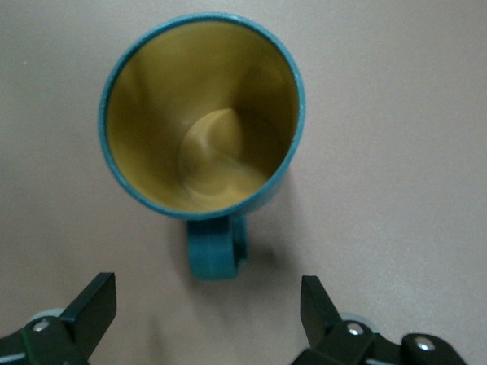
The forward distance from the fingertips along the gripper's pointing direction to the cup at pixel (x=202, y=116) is 0.06 m.
